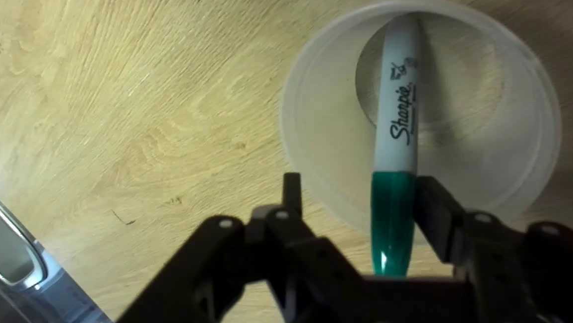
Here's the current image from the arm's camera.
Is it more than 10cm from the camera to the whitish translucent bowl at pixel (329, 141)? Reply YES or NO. YES.
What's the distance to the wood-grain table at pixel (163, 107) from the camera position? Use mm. About 323mm.
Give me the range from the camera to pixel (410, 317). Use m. Maybe 0.081m.
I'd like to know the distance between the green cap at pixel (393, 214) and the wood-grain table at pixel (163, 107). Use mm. approx 236mm
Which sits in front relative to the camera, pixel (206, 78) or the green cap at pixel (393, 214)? I'd say the green cap at pixel (393, 214).
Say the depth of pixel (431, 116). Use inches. It's about 8.7in away.
